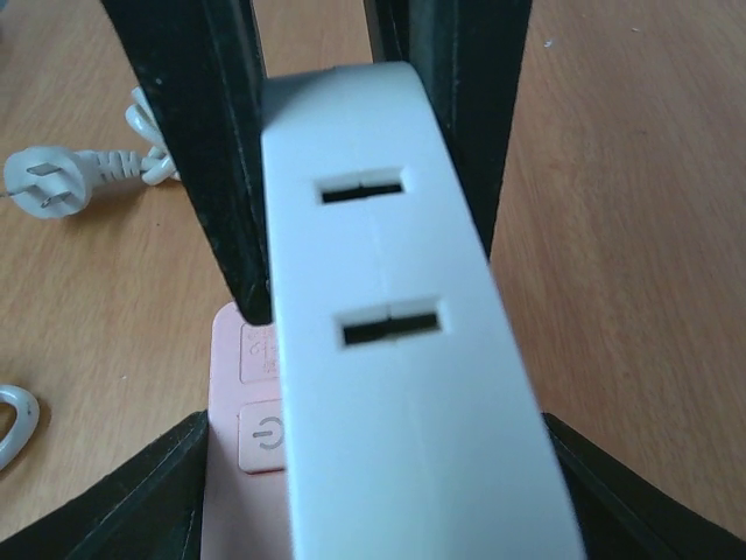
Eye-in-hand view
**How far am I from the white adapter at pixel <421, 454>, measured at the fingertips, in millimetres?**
69 mm

